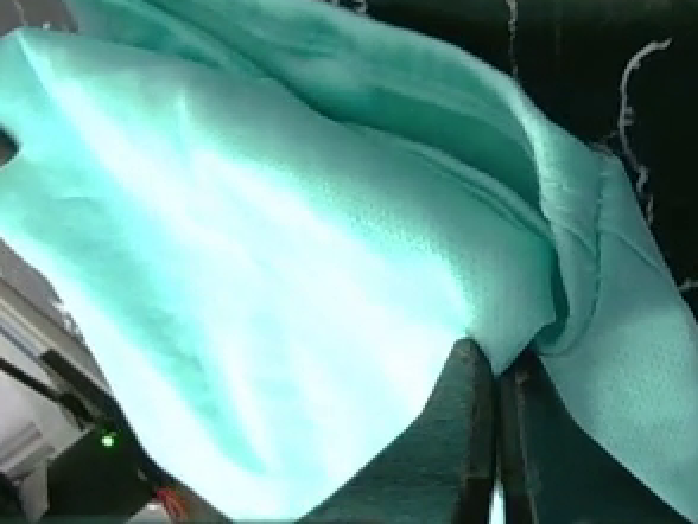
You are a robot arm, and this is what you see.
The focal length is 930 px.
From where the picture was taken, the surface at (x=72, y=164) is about 26.1 centimetres away.
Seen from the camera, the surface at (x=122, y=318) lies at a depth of 26.1 centimetres.
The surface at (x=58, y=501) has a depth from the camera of 60.8 centimetres.
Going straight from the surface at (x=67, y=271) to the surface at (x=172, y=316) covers 3.3 centimetres.
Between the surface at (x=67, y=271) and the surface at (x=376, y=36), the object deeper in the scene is the surface at (x=67, y=271).
